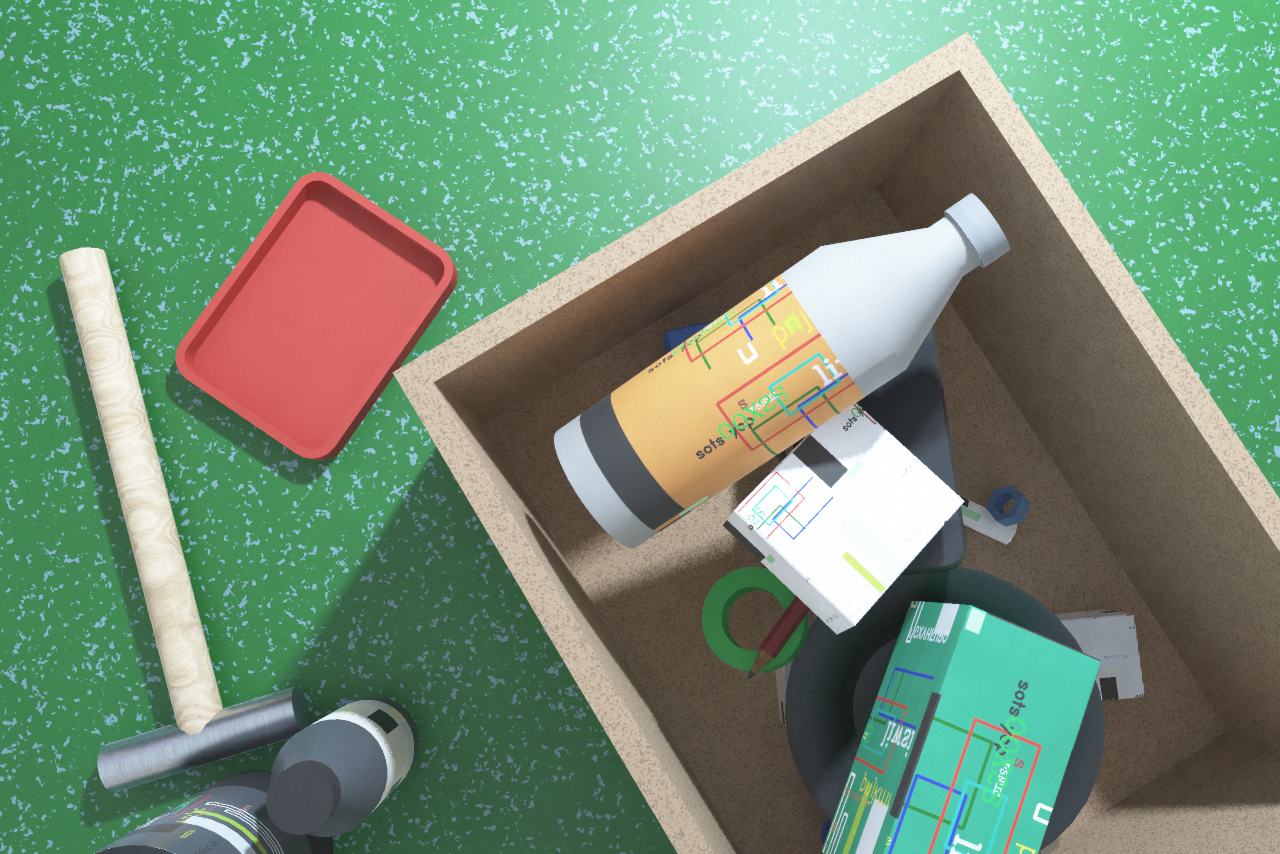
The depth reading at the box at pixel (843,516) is 48.5 cm.
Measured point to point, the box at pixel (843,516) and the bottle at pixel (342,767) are 26.0 cm apart.
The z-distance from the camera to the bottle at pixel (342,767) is 50.9 cm.
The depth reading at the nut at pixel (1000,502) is 62.0 cm.
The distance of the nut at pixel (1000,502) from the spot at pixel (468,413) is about 30.4 cm.
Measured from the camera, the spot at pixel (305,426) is 63.9 cm away.
